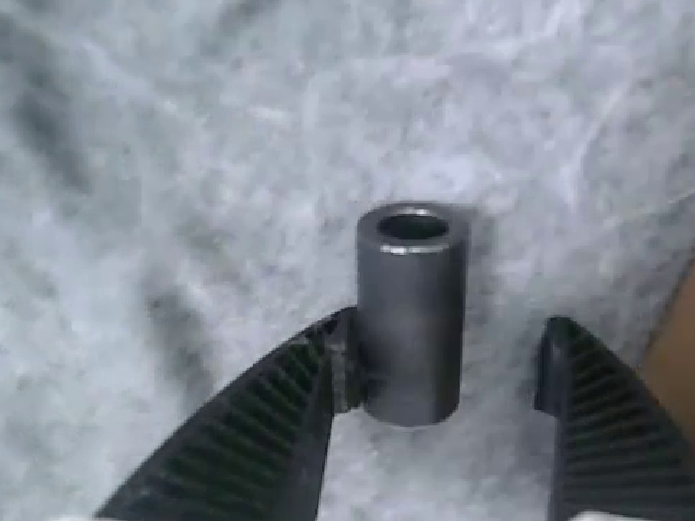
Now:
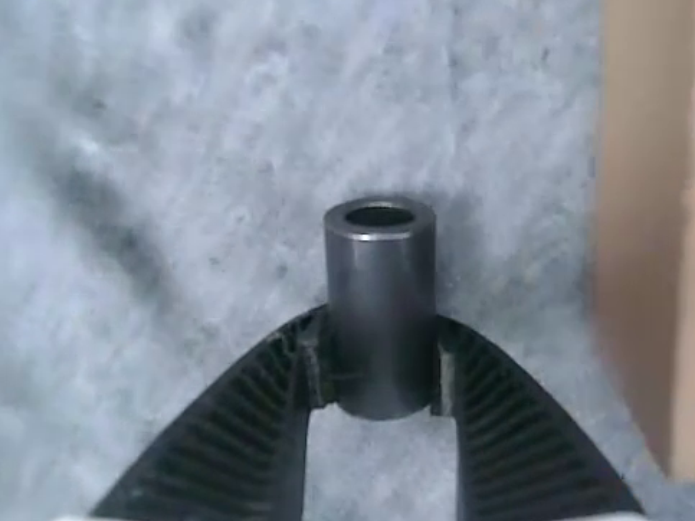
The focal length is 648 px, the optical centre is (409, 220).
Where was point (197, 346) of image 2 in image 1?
hidden
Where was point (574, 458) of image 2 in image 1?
on the gripper
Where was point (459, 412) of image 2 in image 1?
on the gripper
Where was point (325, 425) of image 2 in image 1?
out of view
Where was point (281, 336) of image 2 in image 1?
on the gripper
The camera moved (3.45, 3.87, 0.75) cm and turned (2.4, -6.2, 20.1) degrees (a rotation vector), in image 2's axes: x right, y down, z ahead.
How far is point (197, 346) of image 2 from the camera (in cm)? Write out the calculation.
Match in image 1: hidden, so can't triangulate
Depth by eye ≈ 14.7 cm
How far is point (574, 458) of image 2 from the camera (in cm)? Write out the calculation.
Match in image 1: it moves with the camera, so can't triangulate
Depth by eye ≈ 9.3 cm
